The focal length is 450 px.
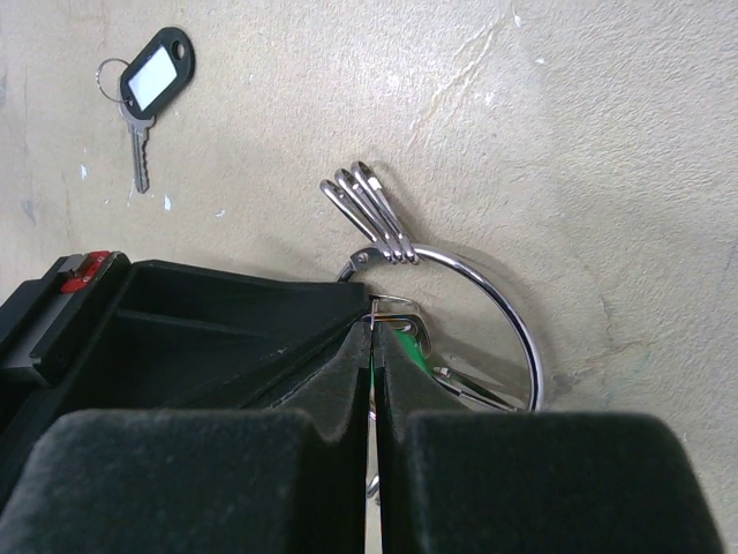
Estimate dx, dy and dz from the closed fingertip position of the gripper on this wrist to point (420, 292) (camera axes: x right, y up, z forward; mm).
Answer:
(16, 13, 7)

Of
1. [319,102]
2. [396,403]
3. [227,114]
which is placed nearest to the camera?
[396,403]

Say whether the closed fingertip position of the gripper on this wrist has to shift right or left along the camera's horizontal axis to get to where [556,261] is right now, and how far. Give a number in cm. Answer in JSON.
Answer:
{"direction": "right", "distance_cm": 5.3}

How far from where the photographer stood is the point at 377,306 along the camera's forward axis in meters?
0.164

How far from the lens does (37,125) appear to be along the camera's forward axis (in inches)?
10.06

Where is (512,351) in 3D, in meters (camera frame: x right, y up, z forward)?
(0.044, -0.022, 0.145)

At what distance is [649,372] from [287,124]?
14.2cm

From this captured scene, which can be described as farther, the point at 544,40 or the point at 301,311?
the point at 301,311

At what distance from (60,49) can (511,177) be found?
23.3 cm

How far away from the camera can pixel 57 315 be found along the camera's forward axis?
12.7 cm

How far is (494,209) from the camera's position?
0.134 m

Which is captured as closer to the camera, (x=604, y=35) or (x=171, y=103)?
(x=604, y=35)

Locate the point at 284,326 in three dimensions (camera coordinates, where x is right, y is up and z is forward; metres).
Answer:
(-0.031, -0.014, 0.150)

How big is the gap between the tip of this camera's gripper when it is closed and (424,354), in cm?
2.4

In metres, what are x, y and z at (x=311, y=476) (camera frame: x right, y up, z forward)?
(-0.006, -0.017, 0.040)

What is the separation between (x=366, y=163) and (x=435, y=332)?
0.206 feet

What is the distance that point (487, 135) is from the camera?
129 mm

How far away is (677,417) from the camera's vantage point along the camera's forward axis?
4.93 inches

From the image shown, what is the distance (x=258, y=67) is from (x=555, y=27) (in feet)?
0.335

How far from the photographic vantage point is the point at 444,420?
0.112ft

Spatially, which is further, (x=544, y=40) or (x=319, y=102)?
(x=319, y=102)

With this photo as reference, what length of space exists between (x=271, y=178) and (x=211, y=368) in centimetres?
7.8

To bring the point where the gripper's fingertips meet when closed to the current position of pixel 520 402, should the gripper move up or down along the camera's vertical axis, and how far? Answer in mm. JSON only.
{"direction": "down", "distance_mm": 24}

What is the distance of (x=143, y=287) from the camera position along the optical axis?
153 mm

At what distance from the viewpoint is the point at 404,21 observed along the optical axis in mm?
131

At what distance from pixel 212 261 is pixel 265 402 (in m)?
0.096

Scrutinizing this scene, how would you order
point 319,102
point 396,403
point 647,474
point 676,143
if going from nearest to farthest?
1. point 647,474
2. point 396,403
3. point 676,143
4. point 319,102
